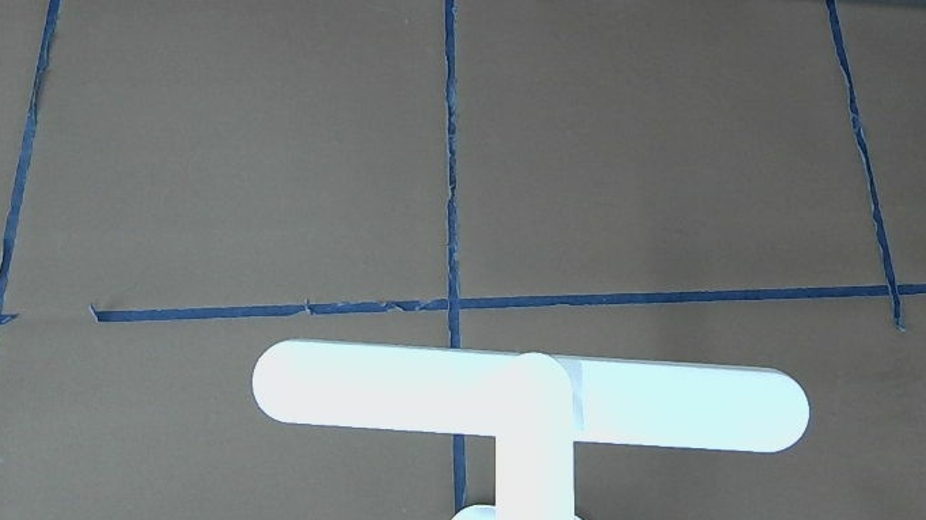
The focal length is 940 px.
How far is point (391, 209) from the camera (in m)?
0.871
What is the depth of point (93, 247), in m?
0.843
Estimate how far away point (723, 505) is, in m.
0.776
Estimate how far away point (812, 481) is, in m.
0.783
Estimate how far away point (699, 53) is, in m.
0.958
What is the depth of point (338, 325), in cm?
82.2
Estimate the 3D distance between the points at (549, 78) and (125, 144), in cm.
41.0
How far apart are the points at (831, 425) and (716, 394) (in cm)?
39.4
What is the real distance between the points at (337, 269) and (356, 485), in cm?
18.8
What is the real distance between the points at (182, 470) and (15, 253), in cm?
25.6
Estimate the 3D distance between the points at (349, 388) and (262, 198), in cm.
44.3
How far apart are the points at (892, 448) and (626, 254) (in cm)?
28.1
